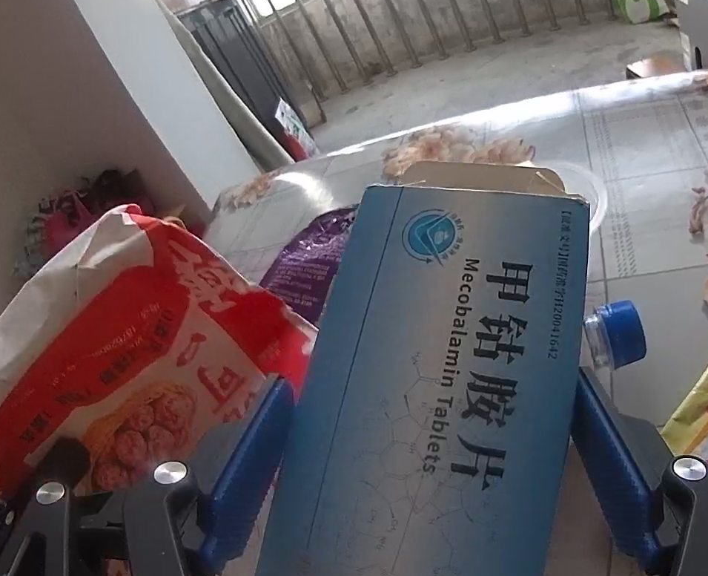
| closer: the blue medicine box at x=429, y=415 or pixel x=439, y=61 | the blue medicine box at x=429, y=415 |
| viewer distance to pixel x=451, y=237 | 13.2cm |
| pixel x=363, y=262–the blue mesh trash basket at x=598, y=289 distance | blue mesh trash basket not found |
